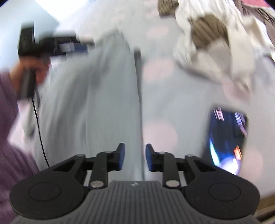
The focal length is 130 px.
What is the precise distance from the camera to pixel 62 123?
0.339m

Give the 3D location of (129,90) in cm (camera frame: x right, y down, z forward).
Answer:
(-1.3, -5.6, 27.9)

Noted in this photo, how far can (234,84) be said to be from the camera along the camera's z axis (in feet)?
0.615

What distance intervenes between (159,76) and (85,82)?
0.717ft

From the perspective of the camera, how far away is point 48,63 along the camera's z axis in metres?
0.230

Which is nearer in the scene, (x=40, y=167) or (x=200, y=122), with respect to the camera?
(x=200, y=122)

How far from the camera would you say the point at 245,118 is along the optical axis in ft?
0.532

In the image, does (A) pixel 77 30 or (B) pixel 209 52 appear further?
(A) pixel 77 30

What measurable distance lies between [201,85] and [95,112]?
0.777 feet

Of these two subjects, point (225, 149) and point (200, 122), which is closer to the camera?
point (225, 149)

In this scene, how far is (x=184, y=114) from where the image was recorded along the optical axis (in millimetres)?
215

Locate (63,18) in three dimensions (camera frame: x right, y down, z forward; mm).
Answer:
(-1559, -2124, 1871)

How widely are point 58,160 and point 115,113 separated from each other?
0.718ft

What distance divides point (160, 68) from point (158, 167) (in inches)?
9.02

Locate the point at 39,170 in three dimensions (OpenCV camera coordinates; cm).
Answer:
(-34.2, 19.3, 33.8)

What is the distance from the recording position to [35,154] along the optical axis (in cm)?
36.7

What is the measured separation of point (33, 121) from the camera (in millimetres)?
444

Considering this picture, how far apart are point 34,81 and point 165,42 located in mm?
323

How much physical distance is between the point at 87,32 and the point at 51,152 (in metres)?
0.577

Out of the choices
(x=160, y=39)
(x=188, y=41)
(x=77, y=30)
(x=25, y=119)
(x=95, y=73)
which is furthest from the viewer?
(x=77, y=30)

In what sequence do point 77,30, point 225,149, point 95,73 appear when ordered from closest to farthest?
point 225,149
point 95,73
point 77,30

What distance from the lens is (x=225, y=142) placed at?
0.545 feet

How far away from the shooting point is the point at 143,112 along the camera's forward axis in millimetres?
249
